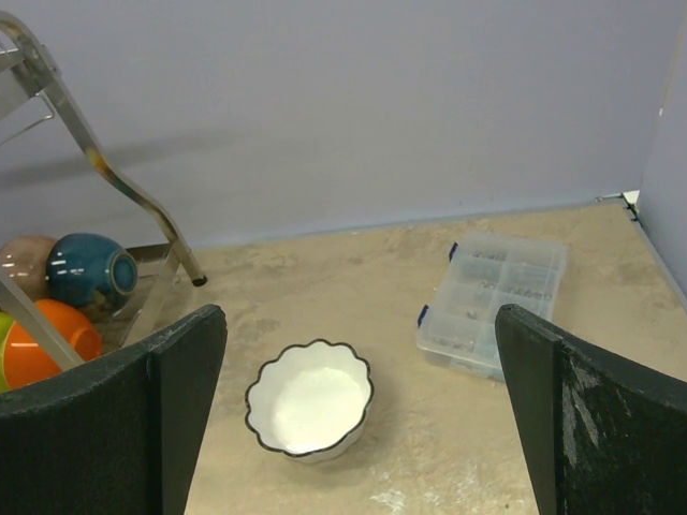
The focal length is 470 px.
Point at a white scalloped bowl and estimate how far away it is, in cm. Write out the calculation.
Pixel: (310, 394)
Edges: (255, 381), (366, 416)
Apparent size = sqrt((366 - 255)^2 + (416 - 381)^2) = 116 px
Real size: about 13.0 cm
Distance from the camera = focal length * real size / apparent size = 470 * 13.0 / 116 = 52.7 cm
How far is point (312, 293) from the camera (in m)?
0.67
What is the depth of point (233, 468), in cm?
49.6
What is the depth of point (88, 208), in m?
0.80
